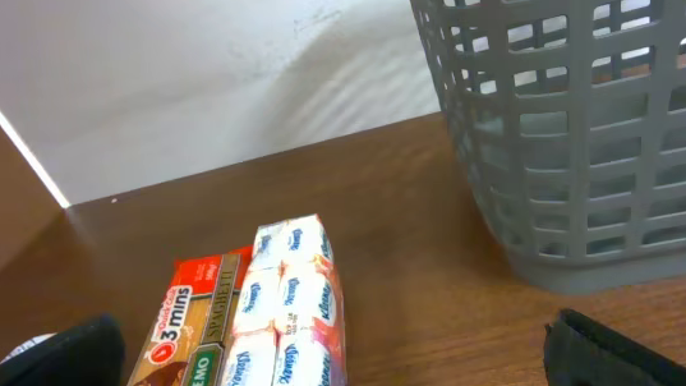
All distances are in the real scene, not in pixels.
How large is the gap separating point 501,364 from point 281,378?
5.33 inches

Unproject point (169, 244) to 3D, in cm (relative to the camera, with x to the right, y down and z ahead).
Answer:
(-20.8, 6.2, 49.9)

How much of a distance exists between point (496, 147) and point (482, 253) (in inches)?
4.93

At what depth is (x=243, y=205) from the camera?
1.733ft

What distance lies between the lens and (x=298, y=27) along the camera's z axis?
549 millimetres

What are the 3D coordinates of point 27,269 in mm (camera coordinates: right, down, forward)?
(-422, 101, 553)

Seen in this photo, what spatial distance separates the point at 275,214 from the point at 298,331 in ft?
0.871

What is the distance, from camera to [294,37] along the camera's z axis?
21.90 inches

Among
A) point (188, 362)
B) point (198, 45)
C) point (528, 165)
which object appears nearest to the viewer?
point (528, 165)

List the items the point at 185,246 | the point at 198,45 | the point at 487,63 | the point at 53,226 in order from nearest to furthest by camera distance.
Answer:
1. the point at 487,63
2. the point at 185,246
3. the point at 198,45
4. the point at 53,226

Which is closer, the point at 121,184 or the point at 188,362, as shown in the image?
the point at 188,362

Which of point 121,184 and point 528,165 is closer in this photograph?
point 528,165

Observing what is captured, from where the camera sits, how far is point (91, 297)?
1.479 feet

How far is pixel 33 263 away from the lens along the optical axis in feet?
1.846

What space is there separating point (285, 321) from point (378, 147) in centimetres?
35.3

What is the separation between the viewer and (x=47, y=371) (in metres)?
0.070

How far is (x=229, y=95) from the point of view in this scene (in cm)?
60.2

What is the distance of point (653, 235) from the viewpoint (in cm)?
24.6

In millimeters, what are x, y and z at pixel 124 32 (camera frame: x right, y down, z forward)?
(-297, -218, 561)

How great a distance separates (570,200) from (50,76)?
26.86 inches

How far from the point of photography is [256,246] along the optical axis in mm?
309

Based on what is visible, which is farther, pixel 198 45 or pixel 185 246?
pixel 198 45

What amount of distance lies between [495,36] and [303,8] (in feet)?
1.310
